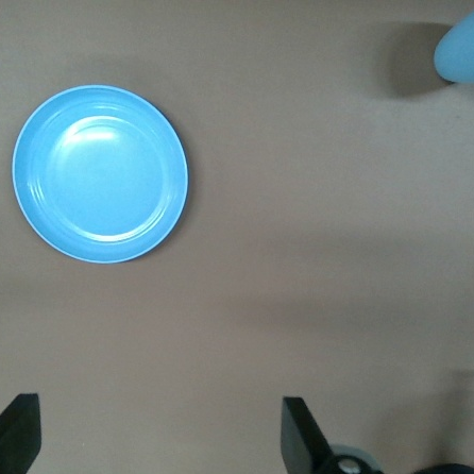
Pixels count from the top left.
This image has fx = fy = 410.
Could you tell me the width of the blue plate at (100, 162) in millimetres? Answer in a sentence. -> The true width of the blue plate at (100, 162) is 200 millimetres.
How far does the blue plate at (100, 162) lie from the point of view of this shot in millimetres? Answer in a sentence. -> The blue plate at (100, 162) is at a depth of 478 millimetres.
